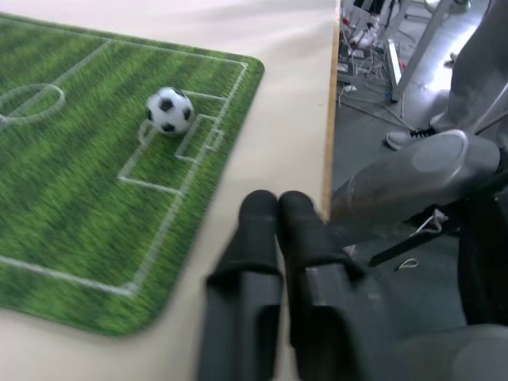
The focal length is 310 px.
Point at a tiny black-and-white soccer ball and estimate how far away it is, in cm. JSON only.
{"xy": [170, 113], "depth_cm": 15.7}
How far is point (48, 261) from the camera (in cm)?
11.0
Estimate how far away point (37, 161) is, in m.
0.144
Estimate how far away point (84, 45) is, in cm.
23.0
